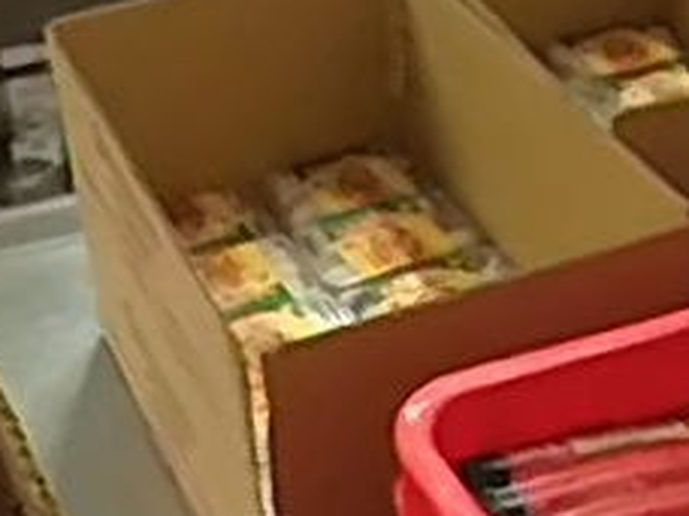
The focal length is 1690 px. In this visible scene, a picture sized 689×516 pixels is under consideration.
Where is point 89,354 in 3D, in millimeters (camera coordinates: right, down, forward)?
(-175, 66, 1160)

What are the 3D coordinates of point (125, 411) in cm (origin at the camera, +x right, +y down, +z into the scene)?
(-14.5, 10.2, 111.9)

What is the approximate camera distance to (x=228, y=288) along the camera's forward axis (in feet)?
3.64

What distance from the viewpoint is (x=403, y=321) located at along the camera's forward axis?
82.6cm

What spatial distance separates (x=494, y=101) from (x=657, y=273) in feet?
0.75

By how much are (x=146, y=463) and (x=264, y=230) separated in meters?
0.17

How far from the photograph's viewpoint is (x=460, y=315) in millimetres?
837

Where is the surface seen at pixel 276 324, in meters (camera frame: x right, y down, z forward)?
(-0.043, 0.042, 1.067)

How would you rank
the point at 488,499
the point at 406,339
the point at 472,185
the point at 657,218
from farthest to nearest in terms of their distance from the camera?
the point at 472,185
the point at 657,218
the point at 406,339
the point at 488,499

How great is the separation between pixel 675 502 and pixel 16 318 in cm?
59.1

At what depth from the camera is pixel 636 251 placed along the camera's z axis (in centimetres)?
83.8

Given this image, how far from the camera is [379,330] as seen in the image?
822mm

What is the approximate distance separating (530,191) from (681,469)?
1.052 feet

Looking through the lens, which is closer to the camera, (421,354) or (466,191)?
(421,354)

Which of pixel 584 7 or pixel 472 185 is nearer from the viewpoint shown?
pixel 472 185

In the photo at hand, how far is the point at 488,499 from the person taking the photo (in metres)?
0.75

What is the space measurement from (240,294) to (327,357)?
286 millimetres

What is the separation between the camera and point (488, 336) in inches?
33.24

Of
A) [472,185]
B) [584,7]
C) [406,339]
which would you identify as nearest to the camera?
[406,339]

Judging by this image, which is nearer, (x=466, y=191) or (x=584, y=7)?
(x=466, y=191)

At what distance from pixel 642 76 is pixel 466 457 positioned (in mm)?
619

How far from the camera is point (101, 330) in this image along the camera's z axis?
1.16 metres

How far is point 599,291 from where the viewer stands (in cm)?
84.1
